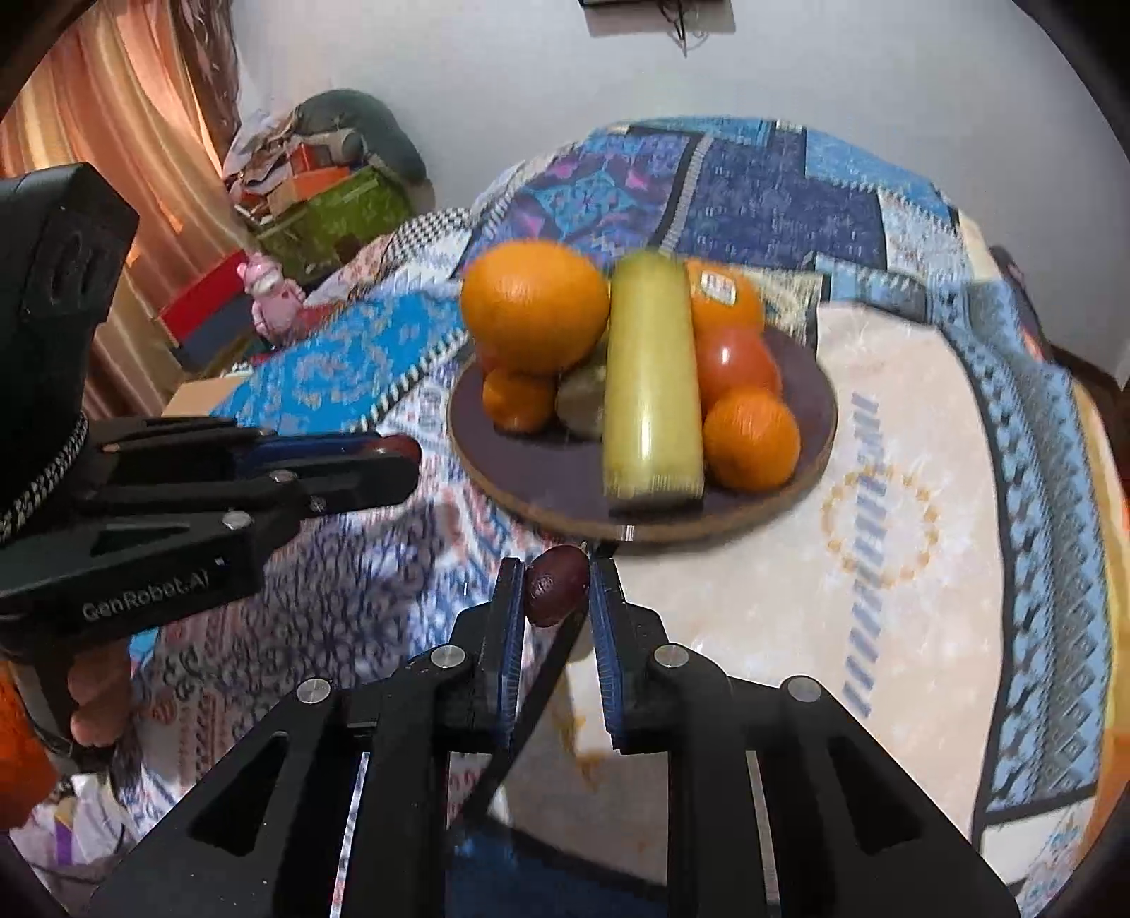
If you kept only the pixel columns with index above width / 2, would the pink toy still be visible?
no
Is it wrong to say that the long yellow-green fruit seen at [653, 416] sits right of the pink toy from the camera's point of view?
no
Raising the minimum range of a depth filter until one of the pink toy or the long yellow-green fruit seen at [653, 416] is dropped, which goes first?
the long yellow-green fruit
